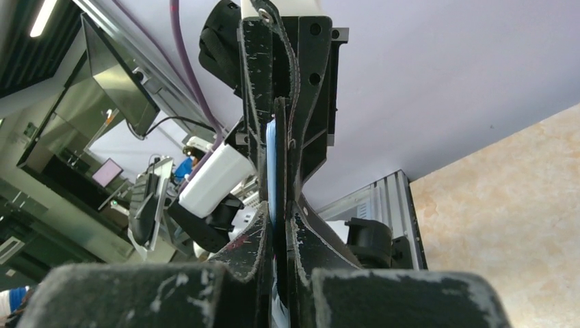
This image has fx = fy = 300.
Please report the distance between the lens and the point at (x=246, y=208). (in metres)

0.51 m

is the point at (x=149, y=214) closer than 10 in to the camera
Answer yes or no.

no

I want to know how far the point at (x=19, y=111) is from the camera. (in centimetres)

361 cm

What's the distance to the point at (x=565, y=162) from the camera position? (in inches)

18 in

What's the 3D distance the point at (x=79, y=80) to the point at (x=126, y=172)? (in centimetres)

159 cm

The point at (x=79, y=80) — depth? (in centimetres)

394 cm

